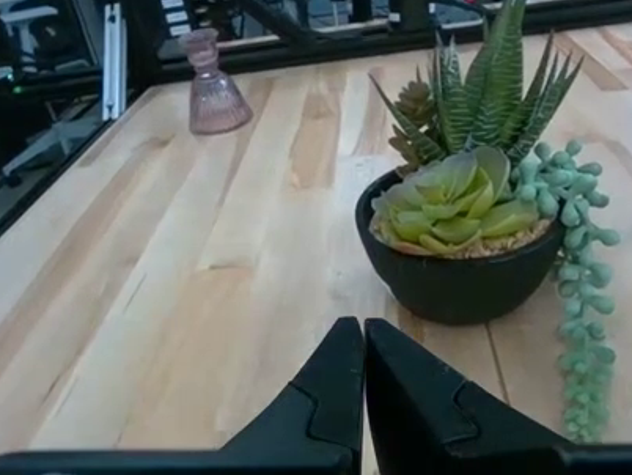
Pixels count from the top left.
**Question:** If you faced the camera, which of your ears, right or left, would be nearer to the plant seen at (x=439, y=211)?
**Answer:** left

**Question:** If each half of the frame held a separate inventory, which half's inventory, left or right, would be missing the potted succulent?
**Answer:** left

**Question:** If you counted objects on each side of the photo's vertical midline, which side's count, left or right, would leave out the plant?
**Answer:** left

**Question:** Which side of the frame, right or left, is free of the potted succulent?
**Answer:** left

